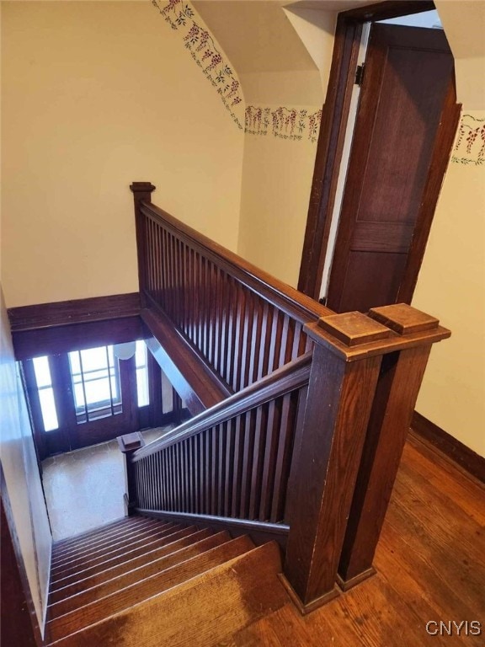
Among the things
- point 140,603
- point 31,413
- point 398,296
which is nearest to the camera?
point 140,603

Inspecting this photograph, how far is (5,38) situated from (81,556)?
313cm

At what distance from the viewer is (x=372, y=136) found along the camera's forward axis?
7.92 ft

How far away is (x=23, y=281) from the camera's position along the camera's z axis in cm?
292

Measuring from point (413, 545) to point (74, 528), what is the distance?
3.65 meters

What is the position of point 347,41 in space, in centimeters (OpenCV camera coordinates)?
(59, -159, 223)

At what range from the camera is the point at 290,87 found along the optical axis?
8.59ft

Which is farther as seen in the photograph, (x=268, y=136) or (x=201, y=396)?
(x=268, y=136)

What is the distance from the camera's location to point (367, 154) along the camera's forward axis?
8.02 feet

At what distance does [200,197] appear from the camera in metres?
3.29

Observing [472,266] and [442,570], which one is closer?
[442,570]

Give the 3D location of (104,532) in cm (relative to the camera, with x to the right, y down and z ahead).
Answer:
(-109, 165, 312)

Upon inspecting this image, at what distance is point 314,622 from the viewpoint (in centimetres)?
118

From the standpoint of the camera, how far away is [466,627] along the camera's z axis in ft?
4.08

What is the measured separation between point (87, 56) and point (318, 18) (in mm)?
1484

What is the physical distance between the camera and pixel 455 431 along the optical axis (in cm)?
193

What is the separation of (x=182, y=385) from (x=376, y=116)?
6.64ft

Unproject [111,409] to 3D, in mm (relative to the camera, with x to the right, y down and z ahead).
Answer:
(-1703, 1123, 5145)

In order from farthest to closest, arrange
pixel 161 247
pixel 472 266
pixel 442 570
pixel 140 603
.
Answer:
1. pixel 161 247
2. pixel 472 266
3. pixel 442 570
4. pixel 140 603

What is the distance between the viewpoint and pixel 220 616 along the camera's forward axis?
3.84ft

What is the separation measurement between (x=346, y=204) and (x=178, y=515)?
2169mm

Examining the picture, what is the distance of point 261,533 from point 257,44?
279 cm

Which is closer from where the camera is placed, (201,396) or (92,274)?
(201,396)
